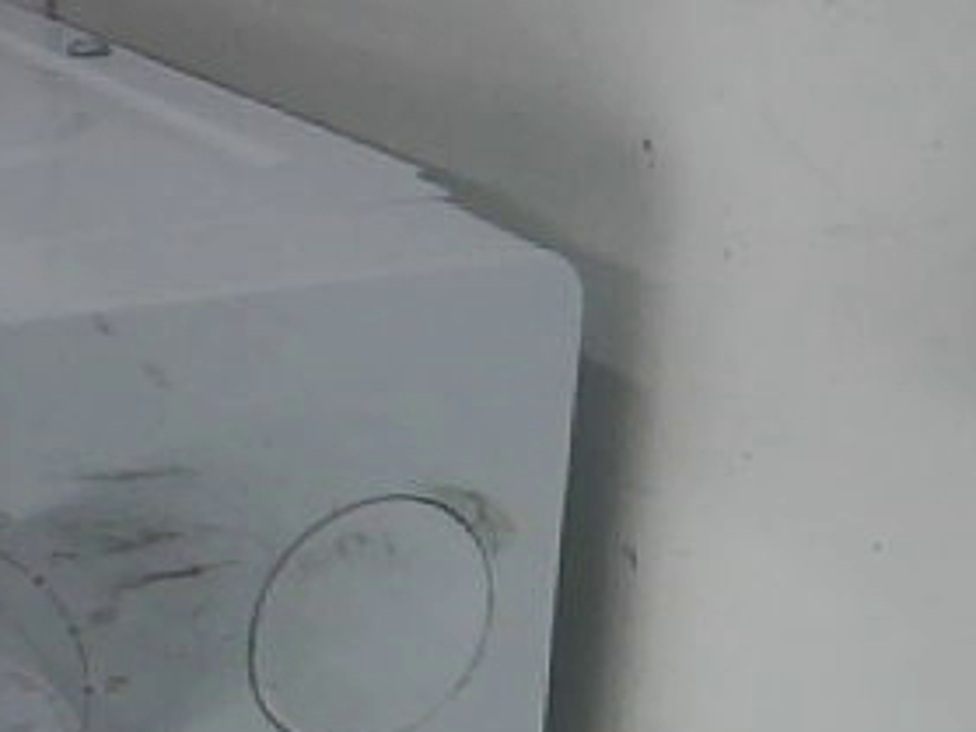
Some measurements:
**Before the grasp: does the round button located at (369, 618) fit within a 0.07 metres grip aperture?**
yep

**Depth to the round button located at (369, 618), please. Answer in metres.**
about 0.228 metres

